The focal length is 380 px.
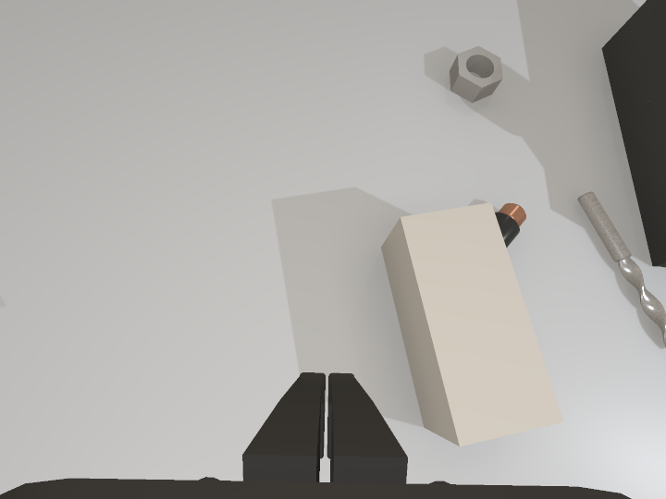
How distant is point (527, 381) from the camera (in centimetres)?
18.0

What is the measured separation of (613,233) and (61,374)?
0.35 m

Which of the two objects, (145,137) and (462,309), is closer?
(462,309)

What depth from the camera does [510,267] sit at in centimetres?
19.5

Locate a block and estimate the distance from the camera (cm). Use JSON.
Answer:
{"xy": [466, 327], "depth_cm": 18.5}

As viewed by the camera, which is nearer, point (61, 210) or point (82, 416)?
point (82, 416)

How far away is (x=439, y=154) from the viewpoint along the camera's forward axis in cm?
27.3

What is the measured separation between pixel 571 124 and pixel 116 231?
0.33m

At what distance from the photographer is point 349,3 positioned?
12.12 inches

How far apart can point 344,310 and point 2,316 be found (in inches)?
7.85

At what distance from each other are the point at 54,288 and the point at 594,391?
1.086 ft

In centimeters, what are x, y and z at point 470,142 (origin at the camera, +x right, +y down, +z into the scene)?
(9.9, -7.7, 27.8)

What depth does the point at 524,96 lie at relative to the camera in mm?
293

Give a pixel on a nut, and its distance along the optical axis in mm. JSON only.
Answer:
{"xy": [479, 66], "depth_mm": 290}

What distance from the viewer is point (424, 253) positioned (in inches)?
7.65

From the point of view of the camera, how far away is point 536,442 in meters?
0.22

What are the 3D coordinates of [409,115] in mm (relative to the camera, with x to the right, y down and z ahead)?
(56, -99, 281)

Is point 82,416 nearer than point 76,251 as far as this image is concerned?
Yes

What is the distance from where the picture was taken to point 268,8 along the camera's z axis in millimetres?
301
